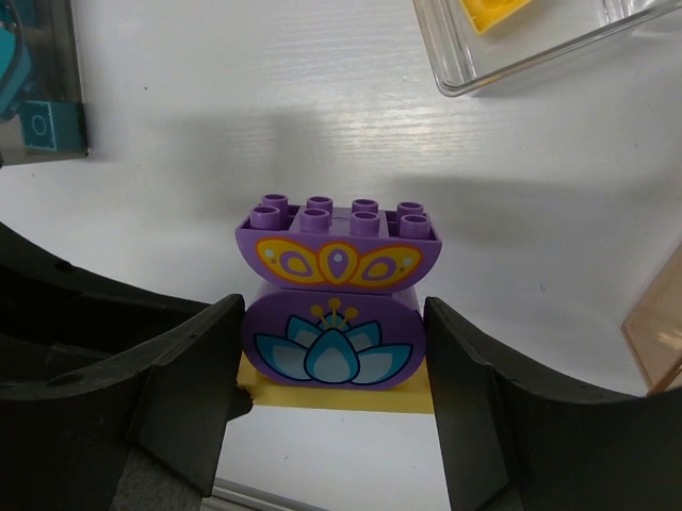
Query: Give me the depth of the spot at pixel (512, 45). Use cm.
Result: 19.6 centimeters
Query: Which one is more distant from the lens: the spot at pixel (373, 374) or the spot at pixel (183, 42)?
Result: The spot at pixel (183, 42)
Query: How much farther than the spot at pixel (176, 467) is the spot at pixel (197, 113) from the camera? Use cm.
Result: 17.4 centimeters
